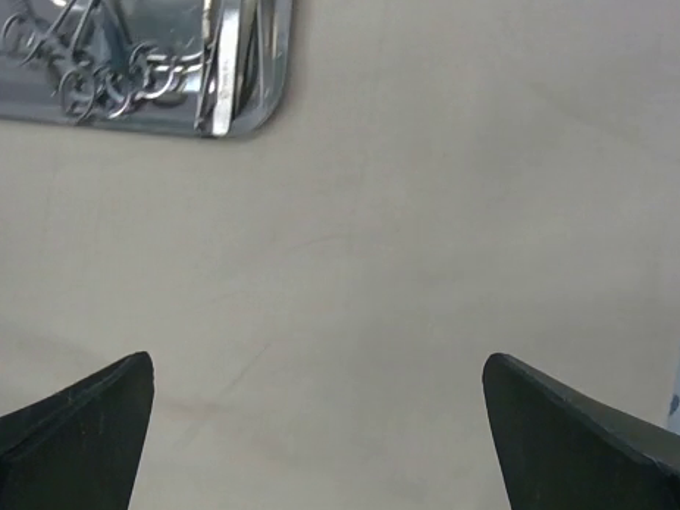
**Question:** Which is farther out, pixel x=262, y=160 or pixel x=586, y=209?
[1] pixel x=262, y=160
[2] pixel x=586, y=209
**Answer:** 1

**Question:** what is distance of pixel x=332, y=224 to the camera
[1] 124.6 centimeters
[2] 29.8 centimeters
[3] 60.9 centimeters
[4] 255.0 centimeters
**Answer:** 2

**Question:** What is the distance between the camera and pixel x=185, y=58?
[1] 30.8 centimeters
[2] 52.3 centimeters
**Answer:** 1

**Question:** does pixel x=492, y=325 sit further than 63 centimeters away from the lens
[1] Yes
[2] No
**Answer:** 2

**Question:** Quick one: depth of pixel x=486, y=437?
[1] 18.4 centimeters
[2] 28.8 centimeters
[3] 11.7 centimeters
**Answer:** 2

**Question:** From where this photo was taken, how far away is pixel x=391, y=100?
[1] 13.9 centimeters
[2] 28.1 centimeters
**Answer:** 2

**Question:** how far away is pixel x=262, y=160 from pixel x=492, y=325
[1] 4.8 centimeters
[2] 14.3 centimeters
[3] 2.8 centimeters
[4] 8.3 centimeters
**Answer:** 2

